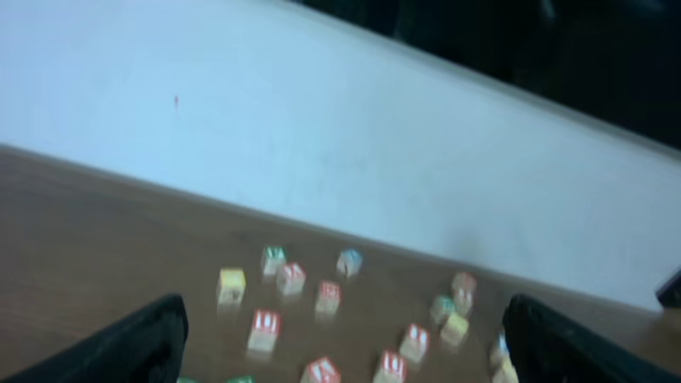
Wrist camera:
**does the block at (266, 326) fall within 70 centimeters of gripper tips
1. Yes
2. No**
1. Yes

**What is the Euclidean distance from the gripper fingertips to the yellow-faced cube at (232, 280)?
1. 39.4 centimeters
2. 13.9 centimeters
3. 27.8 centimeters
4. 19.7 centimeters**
1. 39.4 centimeters

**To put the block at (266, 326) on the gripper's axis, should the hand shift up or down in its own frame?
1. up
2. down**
2. down

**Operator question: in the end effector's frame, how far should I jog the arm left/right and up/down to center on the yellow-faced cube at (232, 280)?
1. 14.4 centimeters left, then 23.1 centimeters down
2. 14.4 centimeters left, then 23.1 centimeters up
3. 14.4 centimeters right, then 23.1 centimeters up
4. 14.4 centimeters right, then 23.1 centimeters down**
1. 14.4 centimeters left, then 23.1 centimeters down

